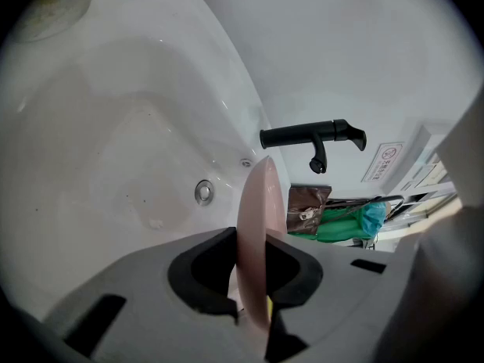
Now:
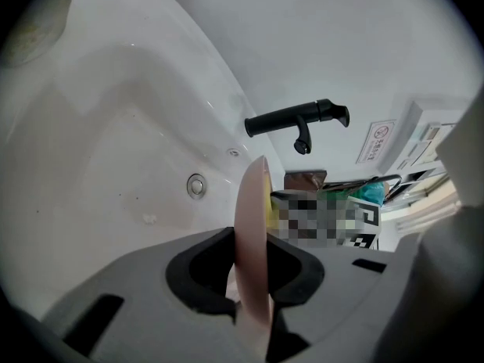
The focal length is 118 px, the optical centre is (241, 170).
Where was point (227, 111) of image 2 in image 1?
[245, 121]
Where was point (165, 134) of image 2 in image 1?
[179, 137]
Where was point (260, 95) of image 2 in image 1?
[276, 108]
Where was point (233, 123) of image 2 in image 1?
[249, 133]
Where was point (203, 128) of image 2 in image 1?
[219, 136]
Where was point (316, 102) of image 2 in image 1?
[332, 121]
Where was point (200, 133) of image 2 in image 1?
[215, 140]
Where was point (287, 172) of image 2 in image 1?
[292, 185]
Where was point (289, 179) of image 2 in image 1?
[294, 192]
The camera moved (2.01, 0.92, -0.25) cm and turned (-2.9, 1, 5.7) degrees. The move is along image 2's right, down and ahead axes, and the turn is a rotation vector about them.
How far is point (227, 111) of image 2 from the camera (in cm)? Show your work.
In image 1: (245, 121)
Lens distortion: small
With the camera's turn undone = (245, 121) rotated by (2.9, -1, -5.7) degrees = (238, 114)
Parallax in x = 238 - 227 = 11 px
Pixels from centre = 238 - 241 = -3 px
Depth = (focal length * move right - pixels from centre * move ahead) / parallax = (118 * 2.01 - (-3) * (-0.25)) / 11 = (237.18 - 0.75) / 11 = 236.43 / 11 = 21.5 cm
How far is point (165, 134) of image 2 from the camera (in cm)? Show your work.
In image 1: (179, 137)
Lens distortion: too large to triangulate
Depth: about 20.3 cm
